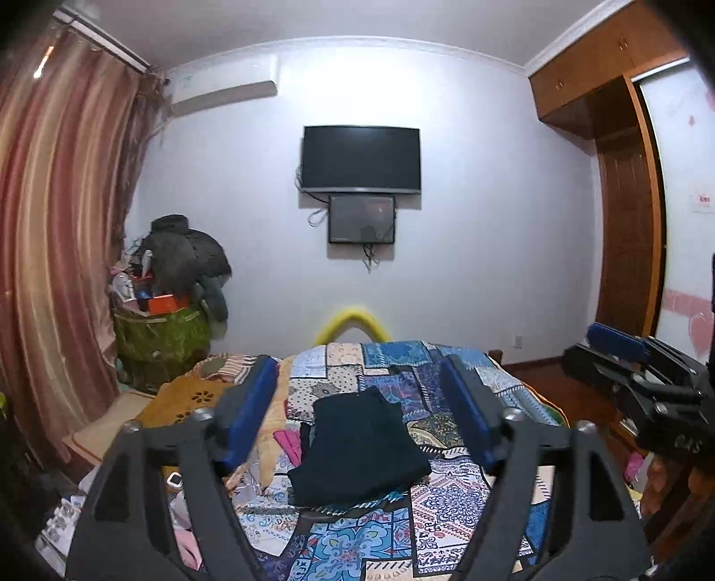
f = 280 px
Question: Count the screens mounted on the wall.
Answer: There are two screens mounted on the wall.

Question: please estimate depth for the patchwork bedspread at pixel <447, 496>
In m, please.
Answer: 0.36

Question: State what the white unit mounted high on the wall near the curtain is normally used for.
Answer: Cooling or heating the room

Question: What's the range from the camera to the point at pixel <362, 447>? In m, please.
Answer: 0.48

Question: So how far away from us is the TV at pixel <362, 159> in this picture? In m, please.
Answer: 1.46

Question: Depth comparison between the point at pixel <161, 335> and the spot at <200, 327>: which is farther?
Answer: spot at <200, 327>

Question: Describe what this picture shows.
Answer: A bedroom with a dark folded garment lying on a patchwork bedspread, striped curtains on the left, wooden cabinets on the right and black gripper jaws in the foreground.

